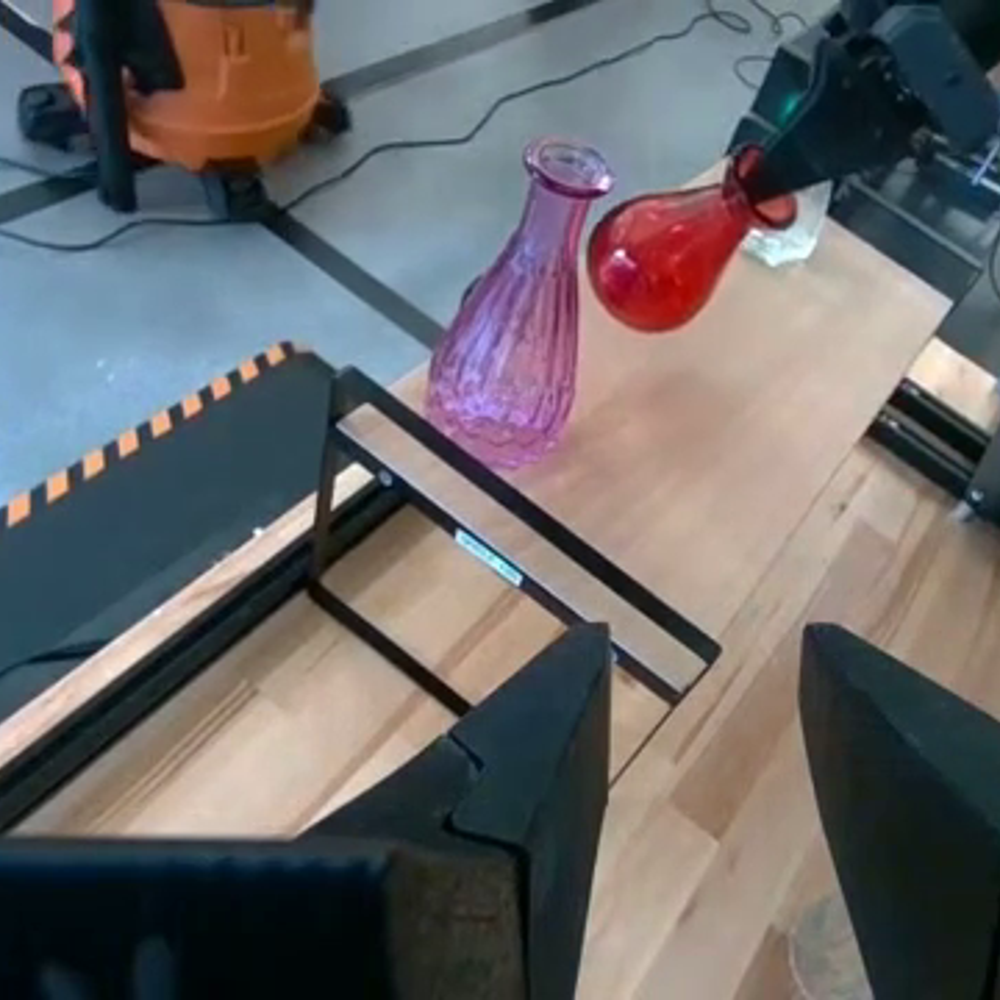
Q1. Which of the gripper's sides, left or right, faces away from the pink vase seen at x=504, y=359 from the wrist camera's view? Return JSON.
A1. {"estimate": "right"}

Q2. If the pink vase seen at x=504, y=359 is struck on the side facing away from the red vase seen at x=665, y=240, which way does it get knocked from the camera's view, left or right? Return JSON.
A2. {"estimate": "right"}

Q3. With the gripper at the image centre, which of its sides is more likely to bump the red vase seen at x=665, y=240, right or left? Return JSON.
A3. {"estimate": "right"}

